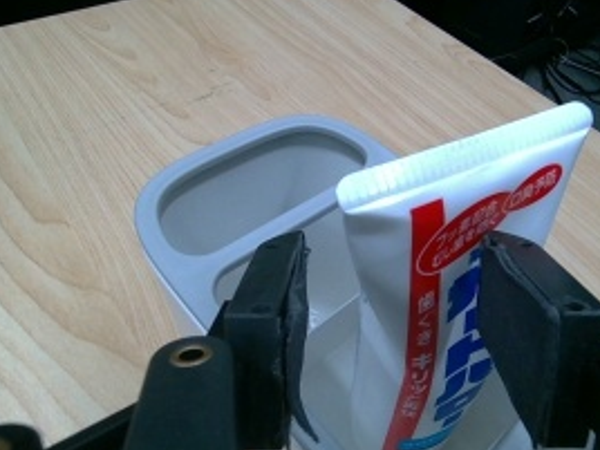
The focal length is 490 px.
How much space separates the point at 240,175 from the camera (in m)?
0.160

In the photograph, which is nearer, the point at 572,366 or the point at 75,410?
the point at 572,366

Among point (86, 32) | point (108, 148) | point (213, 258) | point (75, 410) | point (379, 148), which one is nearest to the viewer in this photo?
point (213, 258)

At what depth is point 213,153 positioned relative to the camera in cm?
15.0

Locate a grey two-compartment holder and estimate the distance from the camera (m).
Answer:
(216, 191), 0.155 m

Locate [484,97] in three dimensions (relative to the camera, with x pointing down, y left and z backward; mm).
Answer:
(-100, -145, -369)

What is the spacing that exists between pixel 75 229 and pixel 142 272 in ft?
0.161

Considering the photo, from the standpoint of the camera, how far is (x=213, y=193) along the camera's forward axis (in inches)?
6.11

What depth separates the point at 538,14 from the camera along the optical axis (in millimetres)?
1557

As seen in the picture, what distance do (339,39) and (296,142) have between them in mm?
284

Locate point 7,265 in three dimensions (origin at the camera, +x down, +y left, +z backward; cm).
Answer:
(2.1, 14.6, -26.0)

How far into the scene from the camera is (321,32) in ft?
1.376

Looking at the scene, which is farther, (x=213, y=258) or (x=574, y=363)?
(x=213, y=258)

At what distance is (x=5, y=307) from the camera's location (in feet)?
0.802

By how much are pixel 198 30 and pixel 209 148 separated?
302 mm

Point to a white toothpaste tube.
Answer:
(451, 258)

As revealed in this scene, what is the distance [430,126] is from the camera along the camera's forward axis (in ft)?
1.129

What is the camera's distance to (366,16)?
1.450 feet
